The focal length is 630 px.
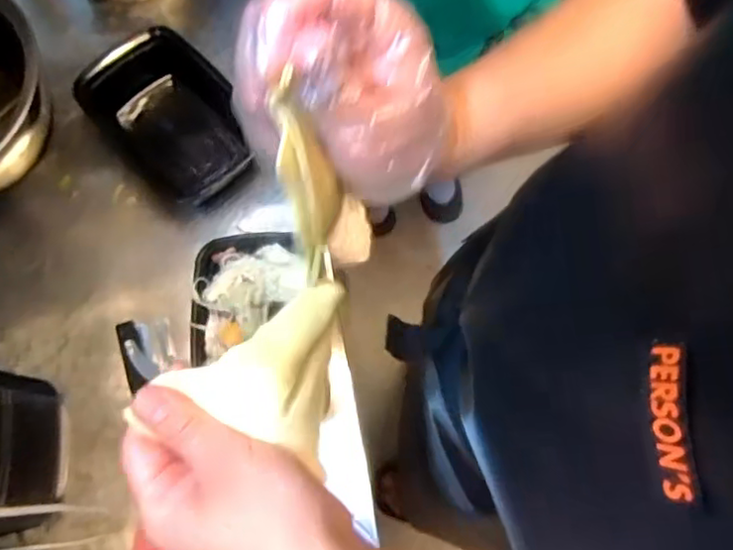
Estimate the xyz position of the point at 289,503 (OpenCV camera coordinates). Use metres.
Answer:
(-0.037, 0.111, 0.314)

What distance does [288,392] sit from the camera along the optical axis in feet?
1.08

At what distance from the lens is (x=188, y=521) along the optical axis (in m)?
0.31

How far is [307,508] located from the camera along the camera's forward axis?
316mm

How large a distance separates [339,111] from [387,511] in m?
1.24

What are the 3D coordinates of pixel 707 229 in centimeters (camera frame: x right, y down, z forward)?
(15.3, -2.1, 28.0)

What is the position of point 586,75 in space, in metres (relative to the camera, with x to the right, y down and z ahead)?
(0.130, -0.117, 0.364)

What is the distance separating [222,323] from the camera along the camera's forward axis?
0.67 meters

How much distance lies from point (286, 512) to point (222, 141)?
0.55 m

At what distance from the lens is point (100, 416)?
2.304 feet

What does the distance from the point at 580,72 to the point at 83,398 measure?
1.969 feet

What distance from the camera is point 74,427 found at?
68.6 centimetres

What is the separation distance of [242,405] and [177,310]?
16.07 inches

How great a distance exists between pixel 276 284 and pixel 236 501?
361 millimetres

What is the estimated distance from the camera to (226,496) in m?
0.31

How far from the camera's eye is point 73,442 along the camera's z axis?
26.79 inches

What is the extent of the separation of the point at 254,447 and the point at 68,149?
2.019 feet

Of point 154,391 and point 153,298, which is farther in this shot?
point 153,298

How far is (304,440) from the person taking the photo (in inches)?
13.40
